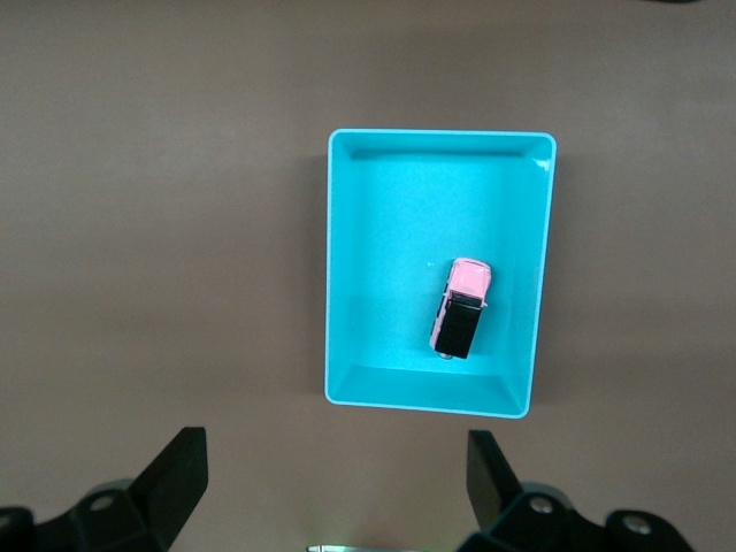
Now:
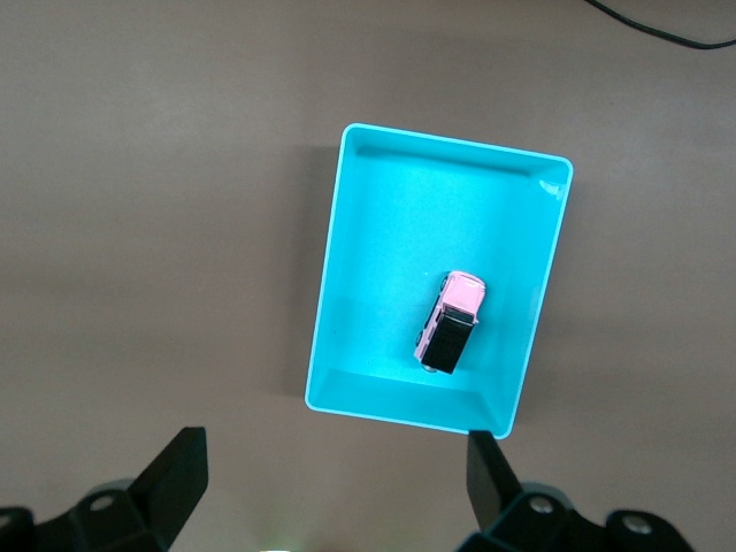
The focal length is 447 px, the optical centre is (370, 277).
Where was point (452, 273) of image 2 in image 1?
[456, 260]
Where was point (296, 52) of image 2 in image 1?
[284, 71]
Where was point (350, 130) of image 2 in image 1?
[335, 136]
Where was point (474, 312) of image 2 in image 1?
[481, 296]
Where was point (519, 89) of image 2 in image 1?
[501, 73]
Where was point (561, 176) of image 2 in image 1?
[547, 152]
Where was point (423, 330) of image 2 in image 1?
[436, 319]
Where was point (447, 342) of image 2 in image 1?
[458, 327]
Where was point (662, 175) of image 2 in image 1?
[662, 137]
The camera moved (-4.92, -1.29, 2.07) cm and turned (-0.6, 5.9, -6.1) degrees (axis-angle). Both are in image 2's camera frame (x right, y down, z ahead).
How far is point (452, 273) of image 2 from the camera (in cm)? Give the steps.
Match in image 1: (456, 260)
Lens distortion: small
With the camera's turn undone = (456, 260) rotated by (0.6, -5.9, 6.1) degrees = (411, 262)
Shift in x = 411 - 452 = -41 px
Pixels from centre = 411 - 370 = 41 px
Depth = (focal length * move right - pixels from centre * move ahead) / shift = (447 * (-4.92) - 41 * 2.07) / (-41) = (-2199.24 - 84.87) / (-41) = -2284.11 / (-41) = 55.7 cm
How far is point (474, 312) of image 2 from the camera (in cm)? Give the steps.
Match in image 1: (481, 296)
Lens distortion: small
With the camera's turn undone = (481, 296) rotated by (0.6, -5.9, 6.1) degrees = (431, 300)
Shift in x = 431 - 474 = -43 px
Pixels from centre = 431 - 370 = 61 px
Depth = (focal length * move right - pixels from centre * move ahead) / shift = (447 * (-4.92) - 61 * 2.07) / (-43) = (-2199.24 - 126.27) / (-43) = -2325.51 / (-43) = 54.1 cm
